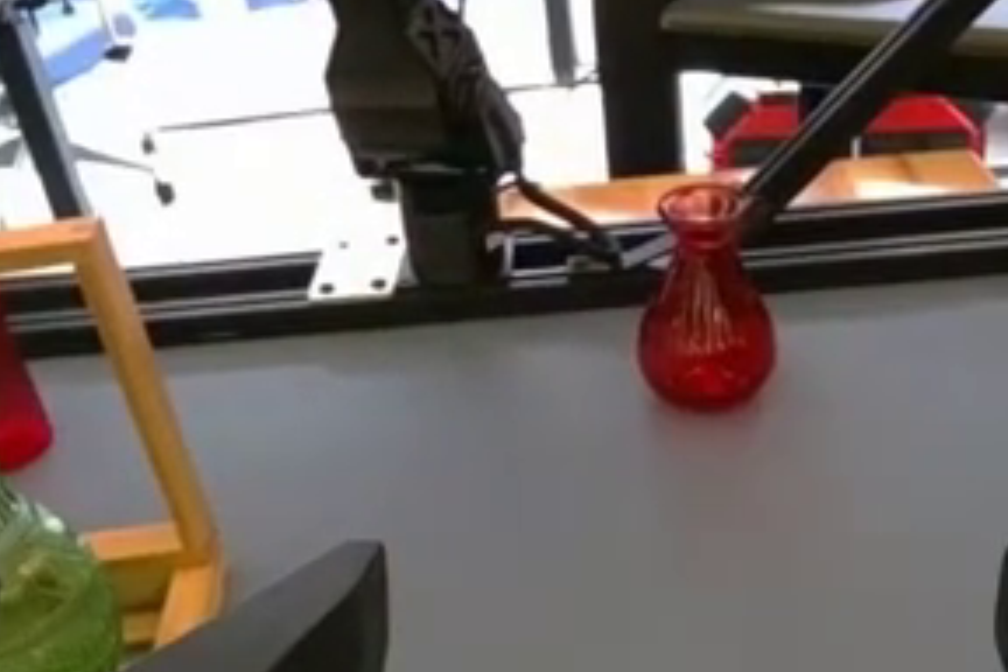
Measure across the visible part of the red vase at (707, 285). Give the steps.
Real span ≈ 10.7 cm
Opposite edges: (707, 183), (707, 407)
Apparent span = 407 - 183 = 224 px
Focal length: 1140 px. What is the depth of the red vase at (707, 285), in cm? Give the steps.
Depth = focal length · real span / apparent span = 1140 · 10.7 / 224 = 54.5 cm
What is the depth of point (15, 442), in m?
0.566
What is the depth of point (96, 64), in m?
2.255
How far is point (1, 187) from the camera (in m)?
2.612
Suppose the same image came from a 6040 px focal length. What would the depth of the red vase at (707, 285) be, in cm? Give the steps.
Depth = focal length · real span / apparent span = 6040 · 10.7 / 224 = 288.5 cm
